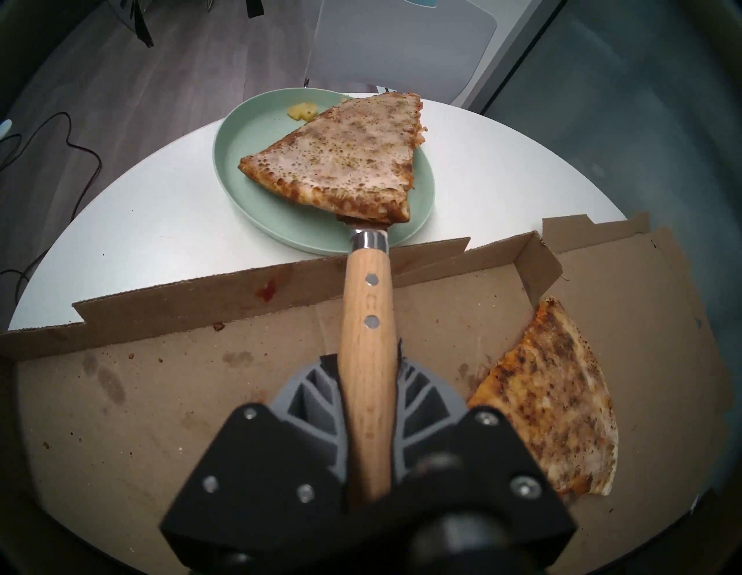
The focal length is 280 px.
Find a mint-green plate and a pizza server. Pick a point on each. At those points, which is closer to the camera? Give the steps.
Mint-green plate: at (241, 188), depth ≈ 20.4 cm
Pizza server: at (367, 334), depth ≈ 10.0 cm
Compare the depths: 10.0 < 20.4
Closer to the camera: pizza server
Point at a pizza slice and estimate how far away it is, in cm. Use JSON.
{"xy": [341, 160], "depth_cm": 17.8}
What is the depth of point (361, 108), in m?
0.21
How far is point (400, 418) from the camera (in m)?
0.07
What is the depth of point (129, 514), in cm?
10.5
